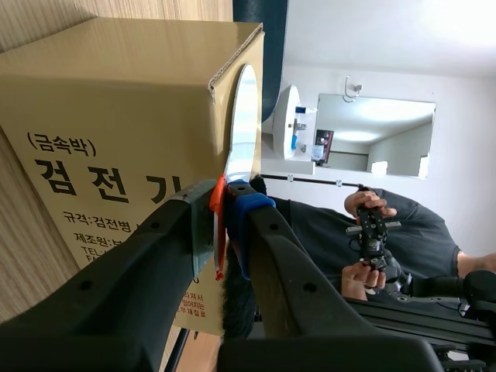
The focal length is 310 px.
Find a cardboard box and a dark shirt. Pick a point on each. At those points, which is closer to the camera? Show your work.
Cardboard box: at (116, 106), depth ≈ 11.0 cm
Dark shirt: at (429, 251), depth ≈ 88.9 cm
Comparison: 11.0 < 88.9
Closer to the camera: cardboard box
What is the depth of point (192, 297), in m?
0.180
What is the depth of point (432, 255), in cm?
88.7
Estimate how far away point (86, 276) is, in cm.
6.4
